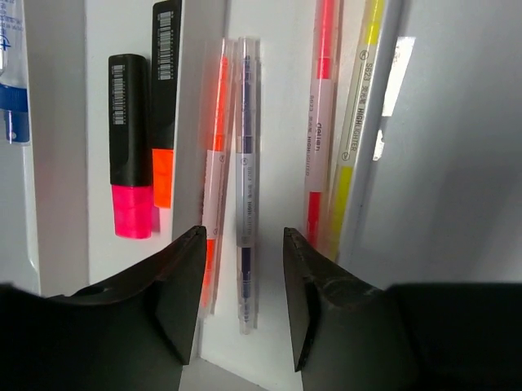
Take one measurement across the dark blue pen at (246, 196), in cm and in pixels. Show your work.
Real span ≈ 15.8 cm
Edge pixels: (246, 37), (246, 333)
Span in the image = 333 - 37 = 296 px
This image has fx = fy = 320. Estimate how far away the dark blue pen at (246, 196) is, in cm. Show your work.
Depth = focal length × real span / span in the image = 320 × 15.8 / 296 = 17.1 cm
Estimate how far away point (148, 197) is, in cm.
19.0
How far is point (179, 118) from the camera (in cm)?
14.6
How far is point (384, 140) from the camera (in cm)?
13.5
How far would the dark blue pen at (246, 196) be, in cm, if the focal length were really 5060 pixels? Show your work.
Depth = focal length × real span / span in the image = 5060 × 15.8 / 296 = 270.1 cm
